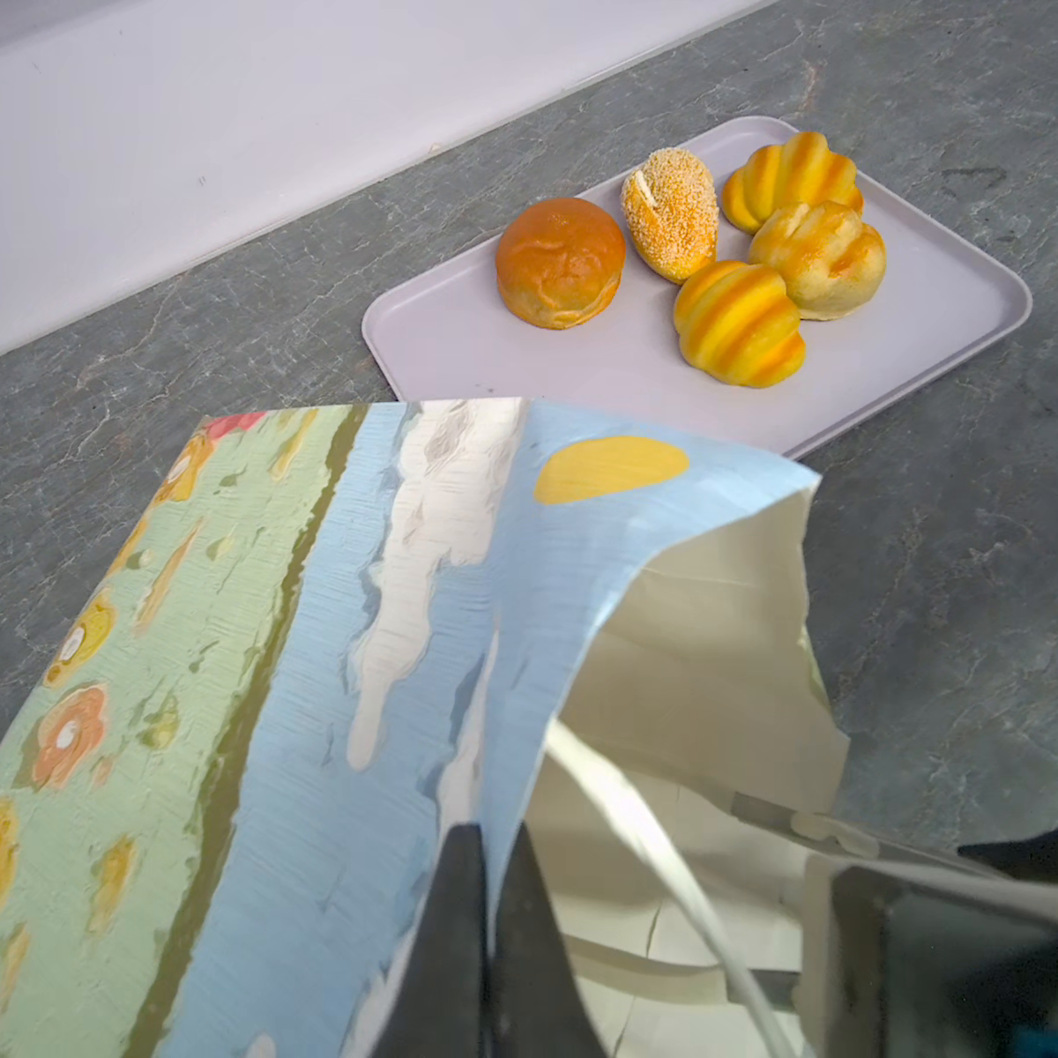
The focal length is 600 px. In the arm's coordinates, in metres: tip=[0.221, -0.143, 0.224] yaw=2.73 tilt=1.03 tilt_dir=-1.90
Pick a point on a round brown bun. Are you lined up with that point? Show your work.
Round brown bun: pixel (561, 255)
Spot straight below the gripper: (530, 900)
Gap right in the image ≈ 0.044 m
Gap up in the image ≈ 0.349 m
Image right, in the arm's axes = (cos(yaw), sin(yaw)) = (cos(2.73), sin(2.73)) = (-0.916, 0.400)
Image up, in the arm's axes = (-sin(yaw), cos(yaw)) = (-0.400, -0.916)
Move = gap right × image right + gap up × image up = 0.044 × (-0.916, 0.400) + 0.349 × (-0.400, -0.916) = (-0.180, -0.302) m
Target = tip + move = (0.221, -0.143) + (-0.180, -0.302) = (0.041, -0.445) m
Distance to move = √((-0.180)² + (-0.302)²) = 0.352 m
Lined up (within 0.02 m)? 0.352 ≥ 0.02, so no
